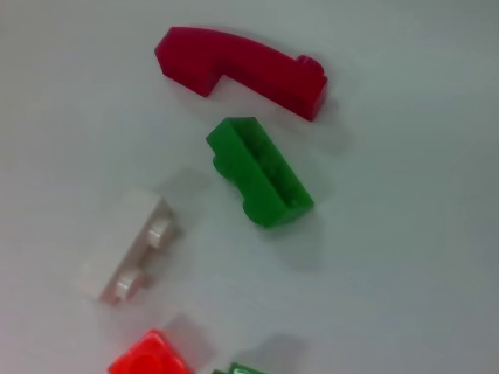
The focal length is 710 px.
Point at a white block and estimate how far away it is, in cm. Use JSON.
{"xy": [129, 249], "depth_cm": 18.6}
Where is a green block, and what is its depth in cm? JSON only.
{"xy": [261, 173], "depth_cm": 19.2}
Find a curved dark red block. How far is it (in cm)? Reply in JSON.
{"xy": [241, 73], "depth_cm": 20.7}
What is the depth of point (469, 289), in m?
0.199
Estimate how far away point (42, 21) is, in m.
0.221
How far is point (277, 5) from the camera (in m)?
0.224
